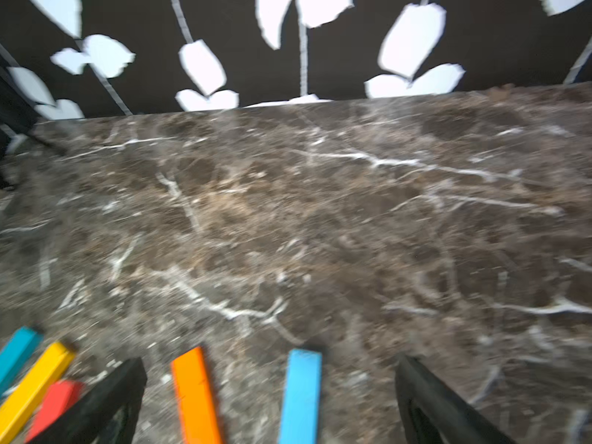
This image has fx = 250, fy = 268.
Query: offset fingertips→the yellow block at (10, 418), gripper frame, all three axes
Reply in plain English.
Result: Travel 10.7 in left, 7.8 in down and 3.4 in forward.
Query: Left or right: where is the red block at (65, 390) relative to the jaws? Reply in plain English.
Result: Easy: left.
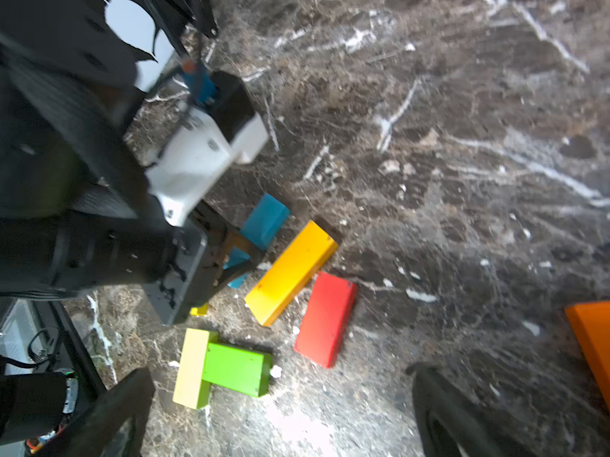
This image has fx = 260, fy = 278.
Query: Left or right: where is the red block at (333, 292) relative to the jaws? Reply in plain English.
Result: Easy: right.
